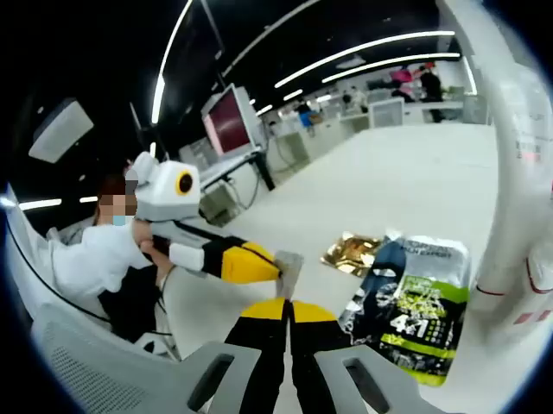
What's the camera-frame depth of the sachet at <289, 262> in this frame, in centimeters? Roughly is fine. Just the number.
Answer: 15
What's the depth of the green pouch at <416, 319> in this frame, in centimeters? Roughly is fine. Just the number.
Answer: 11
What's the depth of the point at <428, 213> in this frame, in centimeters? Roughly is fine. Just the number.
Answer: 21
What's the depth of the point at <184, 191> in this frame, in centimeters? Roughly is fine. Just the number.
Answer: 17
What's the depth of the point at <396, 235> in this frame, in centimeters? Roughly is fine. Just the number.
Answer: 20
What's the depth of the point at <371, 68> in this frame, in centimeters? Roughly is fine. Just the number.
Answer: 281
